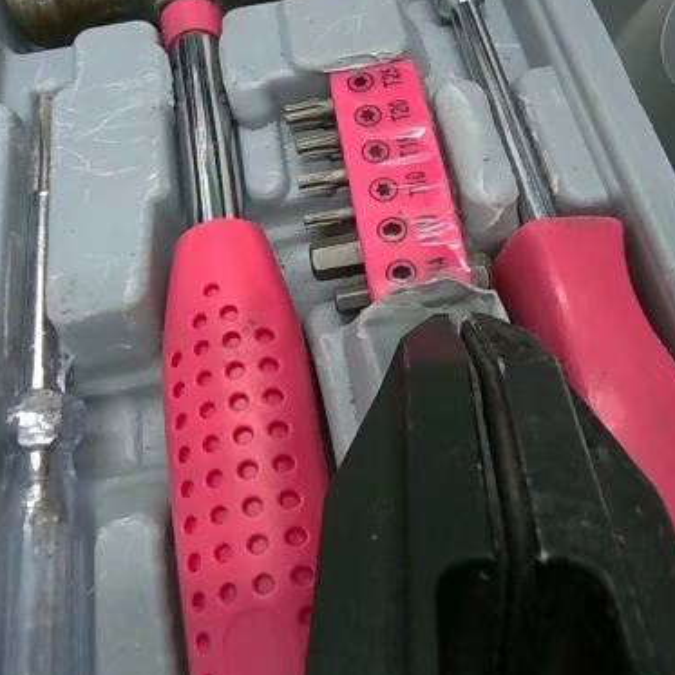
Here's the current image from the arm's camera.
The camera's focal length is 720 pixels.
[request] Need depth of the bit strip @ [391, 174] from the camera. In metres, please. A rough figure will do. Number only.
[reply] 0.12
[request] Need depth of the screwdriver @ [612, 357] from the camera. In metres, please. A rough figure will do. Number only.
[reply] 0.10
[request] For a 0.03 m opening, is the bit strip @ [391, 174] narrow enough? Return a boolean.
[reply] True
